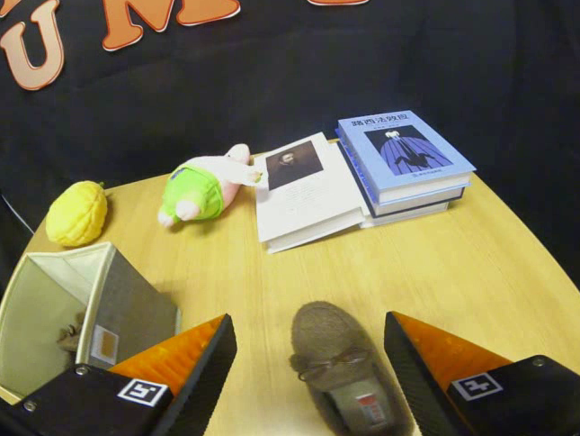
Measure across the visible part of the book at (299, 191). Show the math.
Physical span: about 17.0 cm
Opposite edges: (256, 206), (351, 175)
Apparent span = sqrt((351 - 256)^2 + (206 - 175)^2) = 100 px
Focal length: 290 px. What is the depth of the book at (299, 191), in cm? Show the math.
Depth = focal length * physical span / apparent span = 290 * 17.0 / 100 = 49.3 cm
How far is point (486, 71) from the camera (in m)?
0.650
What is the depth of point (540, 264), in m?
0.348
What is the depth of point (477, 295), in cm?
33.2
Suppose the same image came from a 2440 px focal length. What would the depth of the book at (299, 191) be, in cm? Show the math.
Depth = focal length * physical span / apparent span = 2440 * 17.0 / 100 = 414.8 cm
